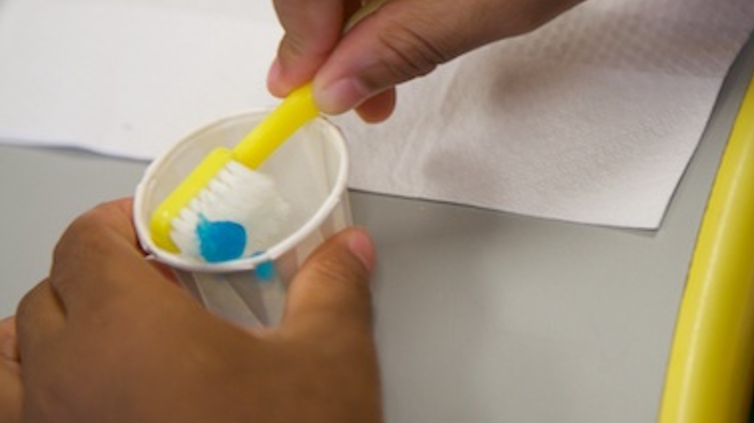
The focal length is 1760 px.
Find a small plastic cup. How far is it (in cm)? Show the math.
Position in the image: (294, 182)
Endpoints: (184, 286), (340, 130)
Span in pixels = √((340 − 184)² + (286 − 130)²) = 221 px
Real span ≈ 5.0 cm
Depth = focal length × real span / span in pixels = 1760 × 5.0 / 221 = 39.8 cm
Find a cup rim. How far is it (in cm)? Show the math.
Position in the image: (276, 246)
Endpoints: (138, 236), (348, 166)
Span in pixels = √((348 − 138)² + (236 − 166)²) = 221 px
Real span ≈ 4.9 cm
Depth = focal length × real span / span in pixels = 1760 × 4.9 / 221 = 39.0 cm
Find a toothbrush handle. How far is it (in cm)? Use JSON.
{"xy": [304, 96], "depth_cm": 41.1}
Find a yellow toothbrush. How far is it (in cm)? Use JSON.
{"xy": [278, 118], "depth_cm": 40.4}
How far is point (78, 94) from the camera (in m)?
0.463
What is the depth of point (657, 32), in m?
0.458
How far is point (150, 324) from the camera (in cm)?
36.7
